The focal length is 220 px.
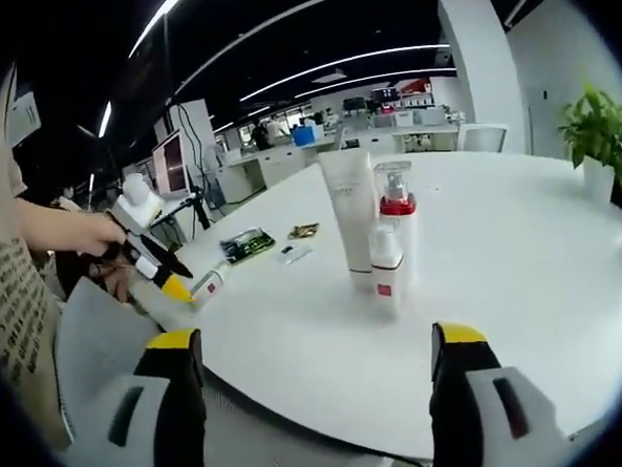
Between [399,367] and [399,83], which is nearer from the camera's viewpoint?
[399,367]

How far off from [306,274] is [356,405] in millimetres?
235

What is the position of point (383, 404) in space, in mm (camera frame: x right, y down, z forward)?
(65, 158, 150)

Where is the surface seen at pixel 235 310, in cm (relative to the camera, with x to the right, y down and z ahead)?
(-12.2, 12.3, 32.6)

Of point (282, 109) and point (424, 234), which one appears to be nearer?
point (424, 234)

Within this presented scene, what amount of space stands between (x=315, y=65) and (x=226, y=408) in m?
5.578

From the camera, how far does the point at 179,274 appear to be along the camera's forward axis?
1.112 ft

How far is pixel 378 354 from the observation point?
20.4cm

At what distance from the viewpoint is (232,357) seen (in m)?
0.241

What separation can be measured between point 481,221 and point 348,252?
305mm

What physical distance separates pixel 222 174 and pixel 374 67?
15.106ft

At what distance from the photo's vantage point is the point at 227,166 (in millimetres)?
3522

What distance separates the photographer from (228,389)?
0.211m

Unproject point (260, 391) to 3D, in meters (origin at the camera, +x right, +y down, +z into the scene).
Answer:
(-0.056, 0.172, 0.191)

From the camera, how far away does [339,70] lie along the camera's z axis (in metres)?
4.503

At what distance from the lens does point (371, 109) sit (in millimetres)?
4493

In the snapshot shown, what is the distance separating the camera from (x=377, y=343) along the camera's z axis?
21.6cm

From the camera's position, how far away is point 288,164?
114.08 inches

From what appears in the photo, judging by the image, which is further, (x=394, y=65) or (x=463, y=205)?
(x=394, y=65)

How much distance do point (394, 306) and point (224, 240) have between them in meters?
0.501

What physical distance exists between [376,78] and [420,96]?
4.027ft

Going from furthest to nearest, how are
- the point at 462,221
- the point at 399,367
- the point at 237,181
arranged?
the point at 237,181 → the point at 462,221 → the point at 399,367

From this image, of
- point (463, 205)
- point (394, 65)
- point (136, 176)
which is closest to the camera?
point (136, 176)
